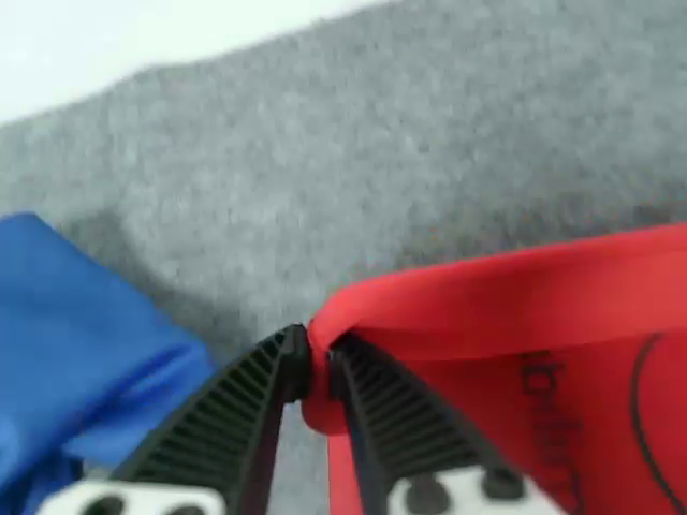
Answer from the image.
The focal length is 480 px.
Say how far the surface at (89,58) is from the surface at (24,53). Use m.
about 0.034 m
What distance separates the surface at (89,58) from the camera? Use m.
about 0.286 m
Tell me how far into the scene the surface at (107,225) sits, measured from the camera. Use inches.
about 10.1 in
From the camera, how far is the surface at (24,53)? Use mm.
about 275 mm
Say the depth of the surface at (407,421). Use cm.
about 9.4 cm
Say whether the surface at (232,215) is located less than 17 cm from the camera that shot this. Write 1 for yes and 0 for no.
0
